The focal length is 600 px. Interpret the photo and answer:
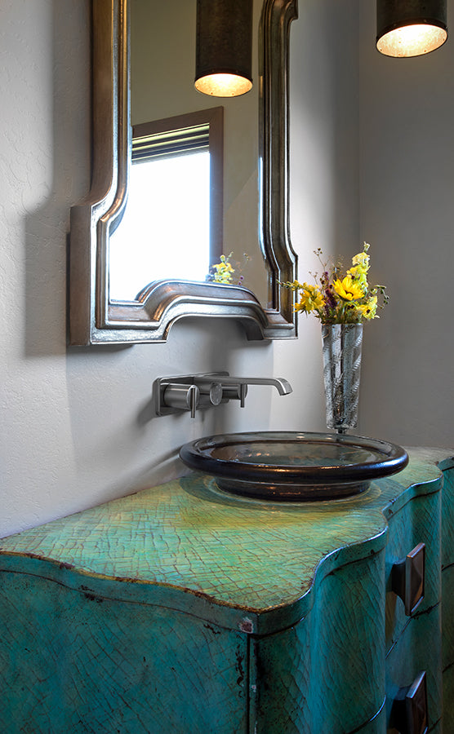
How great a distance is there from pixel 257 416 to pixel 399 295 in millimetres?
814

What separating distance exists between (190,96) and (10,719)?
109cm

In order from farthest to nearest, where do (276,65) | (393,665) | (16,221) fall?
(276,65)
(393,665)
(16,221)

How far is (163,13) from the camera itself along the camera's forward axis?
1.11 m

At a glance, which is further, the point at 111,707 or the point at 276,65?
the point at 276,65

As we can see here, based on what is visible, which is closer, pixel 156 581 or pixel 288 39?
pixel 156 581

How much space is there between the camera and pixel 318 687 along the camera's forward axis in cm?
72

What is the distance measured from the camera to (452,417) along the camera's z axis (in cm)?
192

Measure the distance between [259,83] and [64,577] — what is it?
3.92ft

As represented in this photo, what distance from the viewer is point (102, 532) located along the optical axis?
0.83 metres

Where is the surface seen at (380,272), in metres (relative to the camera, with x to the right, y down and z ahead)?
(0.52, -0.32, 2.04)

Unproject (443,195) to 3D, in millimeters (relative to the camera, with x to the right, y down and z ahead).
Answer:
(691, -548, 1915)

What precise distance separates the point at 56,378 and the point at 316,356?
1036mm

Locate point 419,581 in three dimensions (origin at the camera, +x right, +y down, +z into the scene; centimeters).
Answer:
(33, 37, 104)

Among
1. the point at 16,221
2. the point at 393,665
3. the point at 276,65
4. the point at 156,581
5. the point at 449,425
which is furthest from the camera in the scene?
the point at 449,425

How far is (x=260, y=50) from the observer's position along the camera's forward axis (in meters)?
1.43

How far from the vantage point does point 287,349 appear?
1.62 m

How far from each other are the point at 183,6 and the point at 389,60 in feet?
3.64

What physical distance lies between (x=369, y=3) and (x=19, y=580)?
2.14 m

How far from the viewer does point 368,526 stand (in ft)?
2.77

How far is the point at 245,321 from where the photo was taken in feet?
4.46

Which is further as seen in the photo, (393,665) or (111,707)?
(393,665)

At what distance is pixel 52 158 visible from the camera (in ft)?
2.91
